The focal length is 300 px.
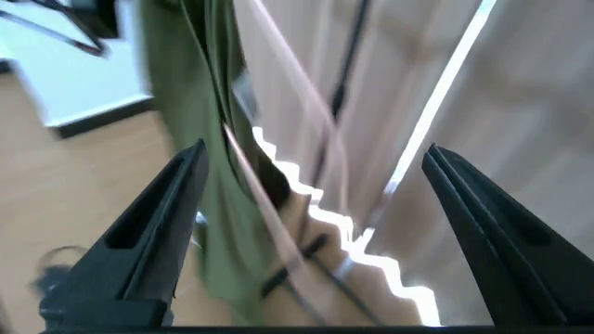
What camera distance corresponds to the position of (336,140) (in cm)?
102.3

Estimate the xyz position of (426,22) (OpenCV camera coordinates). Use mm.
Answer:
(273, -300, 620)

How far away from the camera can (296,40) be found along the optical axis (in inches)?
36.15

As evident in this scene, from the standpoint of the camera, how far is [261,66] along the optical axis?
1.111 m

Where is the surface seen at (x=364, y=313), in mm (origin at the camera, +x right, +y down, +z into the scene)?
(245, 514, 1060)

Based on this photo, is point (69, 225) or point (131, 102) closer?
point (69, 225)

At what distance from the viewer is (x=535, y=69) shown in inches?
21.05

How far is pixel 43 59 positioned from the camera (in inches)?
53.03

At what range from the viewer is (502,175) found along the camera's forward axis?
678 millimetres

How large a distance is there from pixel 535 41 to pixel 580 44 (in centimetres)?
6.0

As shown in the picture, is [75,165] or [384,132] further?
[75,165]

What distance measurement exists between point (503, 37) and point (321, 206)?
3.024 ft

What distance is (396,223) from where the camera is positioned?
1037mm

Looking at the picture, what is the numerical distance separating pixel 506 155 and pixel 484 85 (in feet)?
0.535

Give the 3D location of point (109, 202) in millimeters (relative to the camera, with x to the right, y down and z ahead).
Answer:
(-841, 160, 1358)

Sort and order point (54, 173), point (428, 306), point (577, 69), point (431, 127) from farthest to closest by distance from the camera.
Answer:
1. point (54, 173)
2. point (428, 306)
3. point (431, 127)
4. point (577, 69)

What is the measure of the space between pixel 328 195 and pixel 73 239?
3.531ft

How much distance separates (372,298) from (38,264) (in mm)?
1297

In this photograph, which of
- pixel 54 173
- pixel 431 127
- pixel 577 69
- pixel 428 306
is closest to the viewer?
pixel 577 69

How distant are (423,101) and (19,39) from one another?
159.5cm

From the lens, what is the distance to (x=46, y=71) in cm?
138.9

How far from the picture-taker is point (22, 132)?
1.606 meters

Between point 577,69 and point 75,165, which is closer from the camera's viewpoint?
point 577,69
